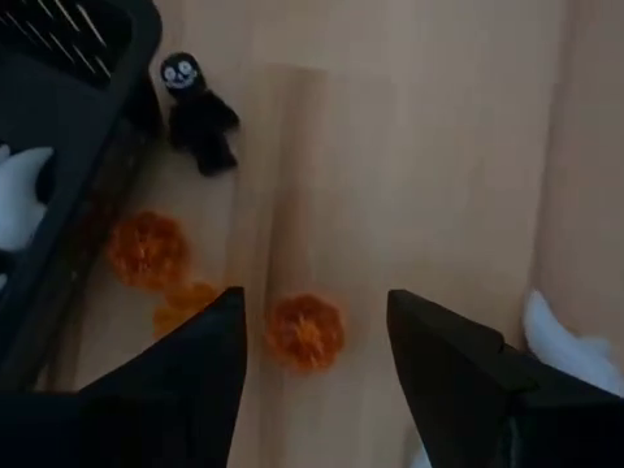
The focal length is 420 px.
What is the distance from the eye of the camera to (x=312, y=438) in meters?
0.13

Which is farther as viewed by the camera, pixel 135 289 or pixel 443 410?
pixel 135 289

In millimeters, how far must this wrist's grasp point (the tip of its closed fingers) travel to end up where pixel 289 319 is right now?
20

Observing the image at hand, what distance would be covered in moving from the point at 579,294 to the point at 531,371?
0.261ft

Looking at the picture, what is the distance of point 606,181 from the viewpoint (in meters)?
0.13

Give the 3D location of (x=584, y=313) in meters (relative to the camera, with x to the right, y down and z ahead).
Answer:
(0.082, 0.024, 0.131)

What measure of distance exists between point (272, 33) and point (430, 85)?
5.1 centimetres

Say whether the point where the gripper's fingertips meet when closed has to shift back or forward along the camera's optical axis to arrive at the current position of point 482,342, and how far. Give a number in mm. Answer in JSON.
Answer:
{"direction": "back", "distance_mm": 33}

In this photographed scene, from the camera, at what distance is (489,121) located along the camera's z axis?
5.13 inches

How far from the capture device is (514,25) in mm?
131

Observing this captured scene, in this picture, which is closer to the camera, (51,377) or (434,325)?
(434,325)

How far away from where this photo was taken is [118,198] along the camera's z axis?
12.0 cm

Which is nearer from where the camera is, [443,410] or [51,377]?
[443,410]

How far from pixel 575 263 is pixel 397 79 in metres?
0.08

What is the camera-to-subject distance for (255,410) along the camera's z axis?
127mm

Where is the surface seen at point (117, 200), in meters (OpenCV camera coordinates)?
(-0.057, -0.010, 0.120)

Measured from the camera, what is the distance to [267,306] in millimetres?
128

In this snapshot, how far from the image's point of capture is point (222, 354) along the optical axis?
0.07m

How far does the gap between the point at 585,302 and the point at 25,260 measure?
5.79 inches

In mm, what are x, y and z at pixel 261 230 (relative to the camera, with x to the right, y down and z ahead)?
(-15, -1, 128)

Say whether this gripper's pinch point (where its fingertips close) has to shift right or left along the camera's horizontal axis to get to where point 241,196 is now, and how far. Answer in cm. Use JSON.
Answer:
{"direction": "left", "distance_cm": 2.6}

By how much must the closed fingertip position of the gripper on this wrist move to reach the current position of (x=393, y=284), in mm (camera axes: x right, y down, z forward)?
(20, -5, 19)

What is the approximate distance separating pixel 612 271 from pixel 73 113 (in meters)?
0.17

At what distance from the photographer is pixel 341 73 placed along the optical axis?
0.424 ft

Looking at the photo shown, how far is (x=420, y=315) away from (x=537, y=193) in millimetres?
67
